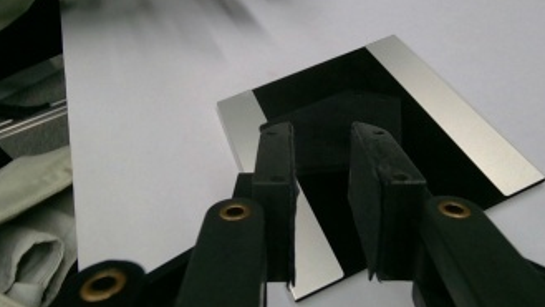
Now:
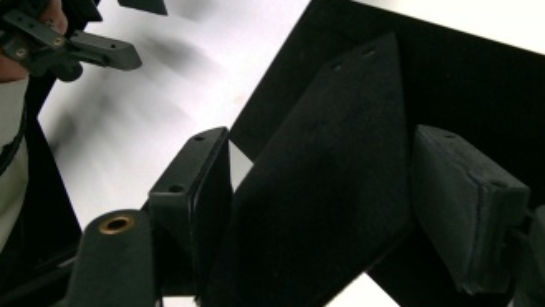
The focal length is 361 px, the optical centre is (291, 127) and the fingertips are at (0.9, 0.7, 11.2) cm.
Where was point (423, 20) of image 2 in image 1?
[418, 103]
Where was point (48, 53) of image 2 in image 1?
out of view
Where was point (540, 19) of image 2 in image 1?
[475, 140]
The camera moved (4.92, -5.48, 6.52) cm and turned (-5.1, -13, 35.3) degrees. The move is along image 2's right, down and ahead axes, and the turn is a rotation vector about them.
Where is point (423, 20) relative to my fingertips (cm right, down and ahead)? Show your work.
In image 1: (418, 103)
Lens distortion: small
Without the rotation = (418, 103) rotated by (5.1, 13, -35.3) degrees = (464, -37)
Disparity in y = -37 - 20 = -57 px
Pixels from centre = -37 - 127 = -164 px
Depth = (focal length * move down - pixels from centre * move ahead) / disparity = (361 * (-5.48) - (-164) * 6.52) / (-57) = (-1978.28 - (-1069.28)) / (-57) = -909 / (-57) = 15.9 cm
Right of the camera = (x - centre x) * depth / focal length = (423 - 291) * 15.9 / 361 = 5.8 cm
Down from the camera = (y - centre y) * depth / focal length = (20 - 127) * 15.9 / 361 = -4.7 cm
From the fingertips = (right, down, depth) - fingertips = (5.8, -4.7, 15.9) - (0.9, 0.7, 11.2) = (4.9, -5.4, 4.7) cm
If I closed now, would that point be between the fingertips? no
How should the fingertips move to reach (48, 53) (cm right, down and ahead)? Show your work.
In image 1: out of view, so can't triangulate
Depth ~ 23.3 cm
Right of the camera = (x - centre x) * depth / focal length = (48 - 291) * 23.3 / 361 = -15.7 cm
Down from the camera = (y - centre y) * depth / focal length = (53 - 127) * 23.3 / 361 = -4.8 cm
From the fingertips = (right, down, depth) - fingertips = (-15.7, -4.8, 23.3) - (0.9, 0.7, 11.2) = (-16.6, -5.5, 12.1) cm
If I closed now, would that point be between the fingertips? no
